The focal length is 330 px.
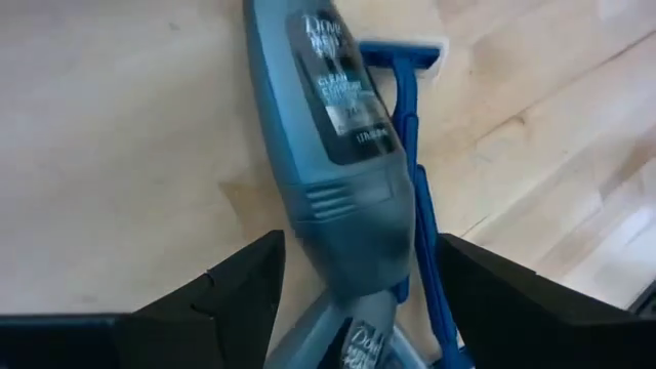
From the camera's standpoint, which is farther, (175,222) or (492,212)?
(492,212)

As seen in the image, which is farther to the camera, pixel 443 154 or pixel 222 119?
pixel 443 154

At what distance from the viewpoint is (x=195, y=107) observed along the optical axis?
0.124 metres

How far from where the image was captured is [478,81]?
179 mm

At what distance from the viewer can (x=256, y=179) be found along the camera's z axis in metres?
0.136

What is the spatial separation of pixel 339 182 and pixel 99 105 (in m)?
0.087

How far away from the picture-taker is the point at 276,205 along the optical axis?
140 mm

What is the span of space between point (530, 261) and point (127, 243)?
0.725 ft

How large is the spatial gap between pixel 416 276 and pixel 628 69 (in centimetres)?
22.2

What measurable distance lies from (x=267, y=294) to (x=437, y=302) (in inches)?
4.47

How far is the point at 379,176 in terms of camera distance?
105 mm

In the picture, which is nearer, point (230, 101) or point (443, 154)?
point (230, 101)

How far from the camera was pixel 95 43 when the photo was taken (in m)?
0.111

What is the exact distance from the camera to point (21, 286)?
10.8 cm

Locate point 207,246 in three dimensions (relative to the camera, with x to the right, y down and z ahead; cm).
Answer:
(-4.9, 2.3, 13.0)

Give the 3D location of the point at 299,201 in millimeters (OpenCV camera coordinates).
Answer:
(-10, 4, 102)

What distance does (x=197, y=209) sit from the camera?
128mm

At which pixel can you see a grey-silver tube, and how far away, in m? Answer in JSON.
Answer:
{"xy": [333, 154], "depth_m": 0.102}
